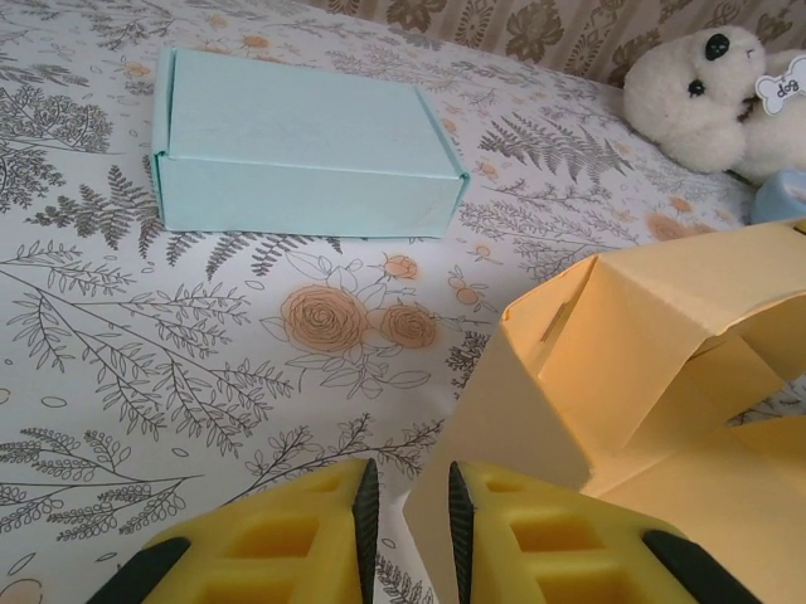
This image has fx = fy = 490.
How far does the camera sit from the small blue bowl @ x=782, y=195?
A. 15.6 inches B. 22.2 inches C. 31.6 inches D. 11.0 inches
A.
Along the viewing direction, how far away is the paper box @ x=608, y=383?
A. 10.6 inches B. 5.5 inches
B.
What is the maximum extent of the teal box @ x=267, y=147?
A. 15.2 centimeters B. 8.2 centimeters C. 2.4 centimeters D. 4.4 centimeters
A.
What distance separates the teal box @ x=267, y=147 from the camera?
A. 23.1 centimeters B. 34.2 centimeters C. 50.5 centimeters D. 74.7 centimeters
A.
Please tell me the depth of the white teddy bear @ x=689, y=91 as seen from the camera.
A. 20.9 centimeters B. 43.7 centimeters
B.
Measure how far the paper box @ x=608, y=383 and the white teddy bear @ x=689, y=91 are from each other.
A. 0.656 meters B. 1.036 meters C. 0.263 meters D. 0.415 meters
D.
